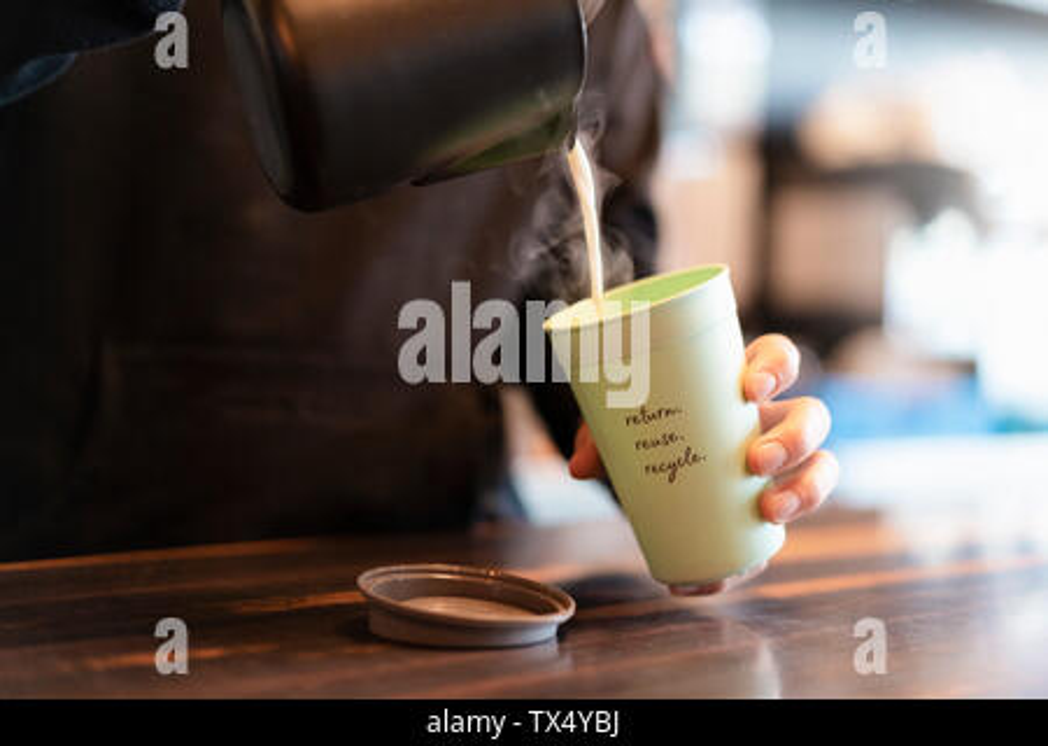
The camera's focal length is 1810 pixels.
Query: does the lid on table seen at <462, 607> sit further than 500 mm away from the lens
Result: yes
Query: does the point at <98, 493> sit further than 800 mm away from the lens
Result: yes
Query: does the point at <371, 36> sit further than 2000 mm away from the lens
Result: no
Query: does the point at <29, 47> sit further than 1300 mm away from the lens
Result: no
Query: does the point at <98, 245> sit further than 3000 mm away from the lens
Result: no
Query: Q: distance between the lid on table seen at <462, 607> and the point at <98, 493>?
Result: 36.8 cm
